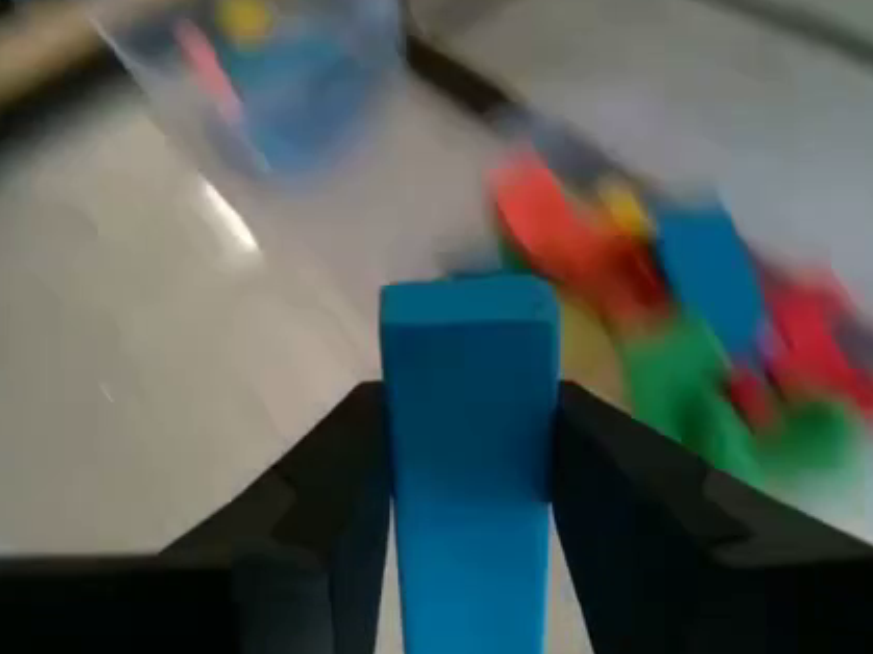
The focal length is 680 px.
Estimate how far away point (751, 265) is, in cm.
25.1
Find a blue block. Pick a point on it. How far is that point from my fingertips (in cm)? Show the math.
Where the fingertips would meet: at (460, 426), depth ≈ 10.9 cm
Blue block: at (701, 246), depth ≈ 25.7 cm
Forward = object depth − fingertip depth = 25.7 − 10.9 = 14.8 cm
Right of the fingertips ≈ 10.6 cm
Down from the fingertips ≈ -4.3 cm
Distance = √(forward² + right² + down²) = √(14.8² + 10.6² + (-4.3)²) = 18.7 cm
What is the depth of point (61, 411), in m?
0.372
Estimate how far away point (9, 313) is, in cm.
42.1
